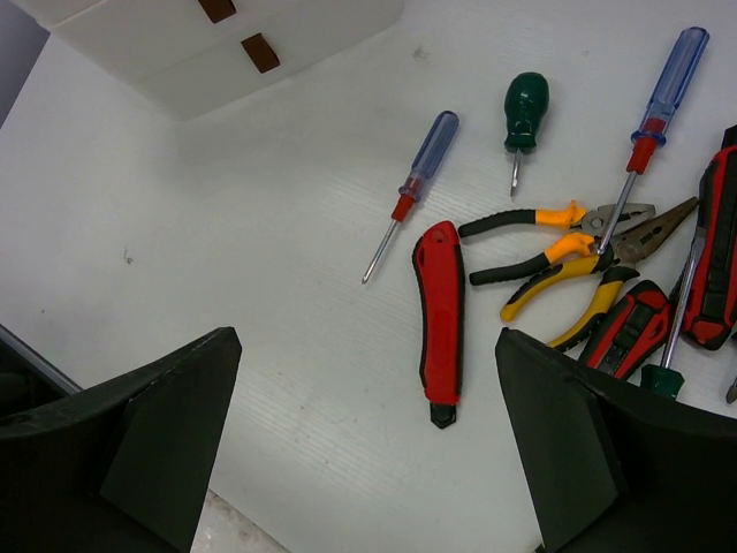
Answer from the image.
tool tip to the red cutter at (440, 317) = 0.21 metres
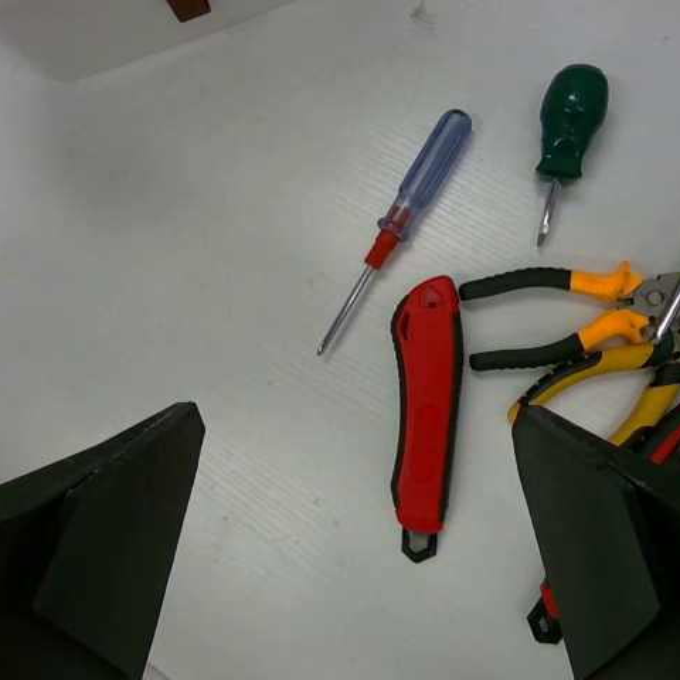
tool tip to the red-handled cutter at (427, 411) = 0.16 metres
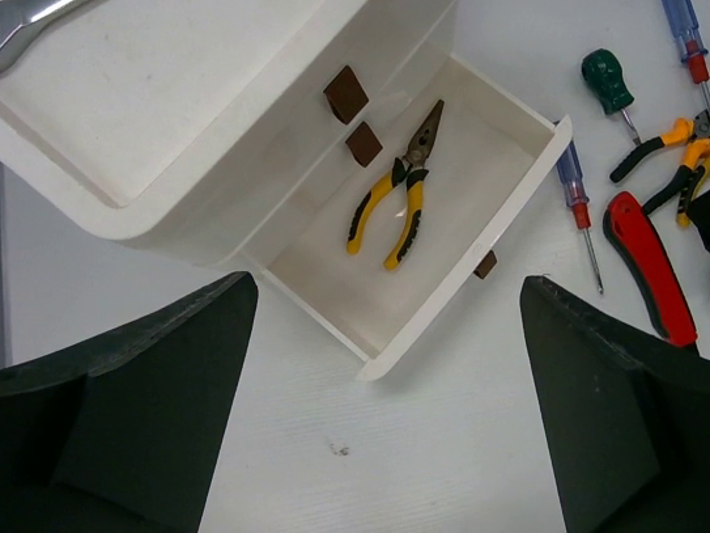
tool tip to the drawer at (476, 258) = 0.25 metres
